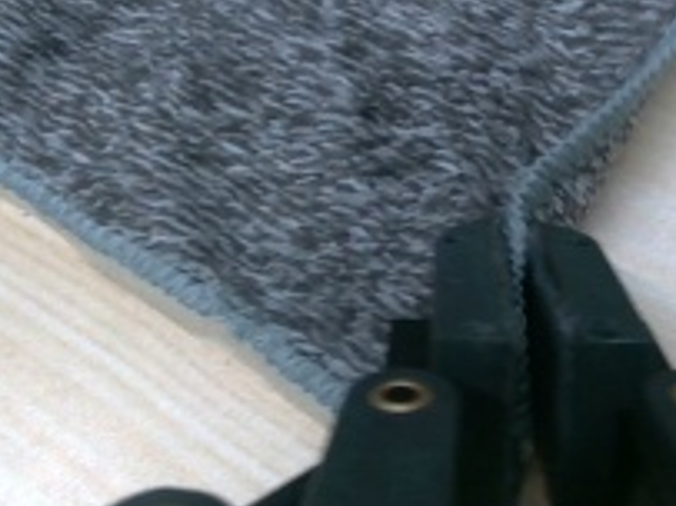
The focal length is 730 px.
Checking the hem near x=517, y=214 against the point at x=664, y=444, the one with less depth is the point at x=664, y=444.
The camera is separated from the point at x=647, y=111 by 111 mm.
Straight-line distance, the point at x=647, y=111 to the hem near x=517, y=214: 35 mm.
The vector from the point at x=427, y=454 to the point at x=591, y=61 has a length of 75 mm.
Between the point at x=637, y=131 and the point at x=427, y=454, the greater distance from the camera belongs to the point at x=637, y=131.
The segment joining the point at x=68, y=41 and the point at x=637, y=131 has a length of 110 mm.
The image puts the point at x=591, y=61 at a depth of 110 mm.
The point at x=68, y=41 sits 150 mm from the camera.
